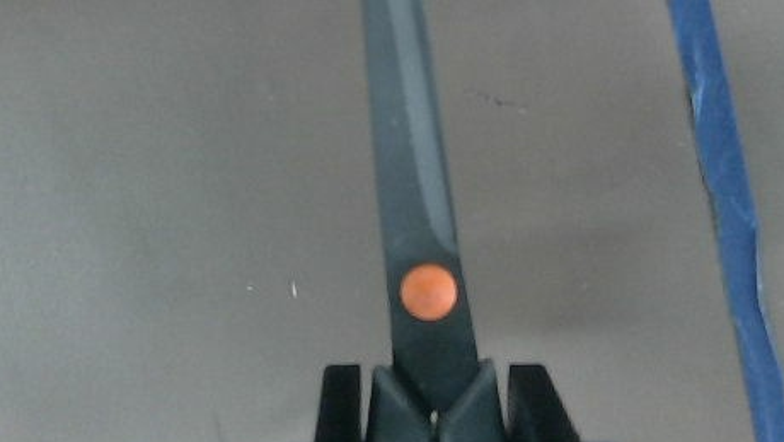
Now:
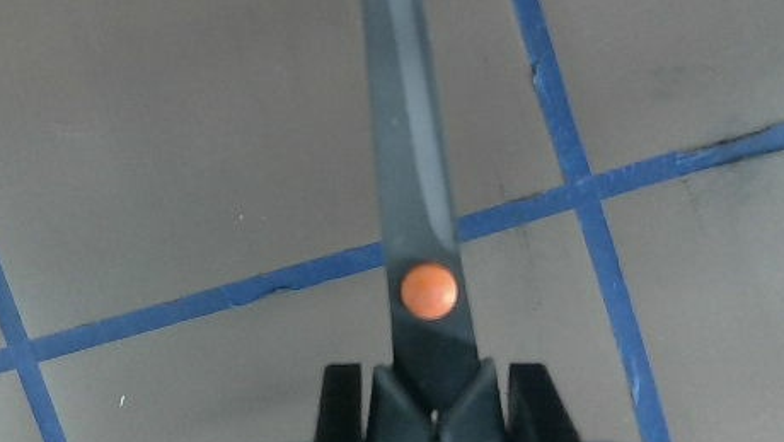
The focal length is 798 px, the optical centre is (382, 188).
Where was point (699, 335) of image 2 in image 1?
out of view
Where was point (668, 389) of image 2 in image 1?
[748, 99]
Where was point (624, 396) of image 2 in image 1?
[678, 110]
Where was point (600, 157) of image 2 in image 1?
out of view
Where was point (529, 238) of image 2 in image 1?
out of view
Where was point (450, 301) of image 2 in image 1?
moved
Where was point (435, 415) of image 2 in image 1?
moved
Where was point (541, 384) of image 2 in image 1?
on the gripper
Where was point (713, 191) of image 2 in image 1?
out of view
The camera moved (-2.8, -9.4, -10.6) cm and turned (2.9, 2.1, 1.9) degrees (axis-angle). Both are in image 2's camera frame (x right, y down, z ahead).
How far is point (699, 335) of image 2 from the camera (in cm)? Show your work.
Same point in image 1: out of view, so can't triangulate
Depth ≈ 30.8 cm
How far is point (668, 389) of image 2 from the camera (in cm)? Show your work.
Same point in image 1: (748, 99)
Lens distortion: small
Without the rotation = (748, 99) rotated by (-2.9, -2.1, -1.9) degrees = (709, 129)
Parallax in y = 129 − 389 = -260 px
Pixels from centre = 129 − 188 = -59 px
Depth = (focal length × move down − pixels from centre × move ahead) / parallax = (798 × (-9.4) − (-59) × (-10.6)) / (-260) = (-7501.2 − 625.4) / (-260) = -8126.6 / (-260) = 31.3 cm
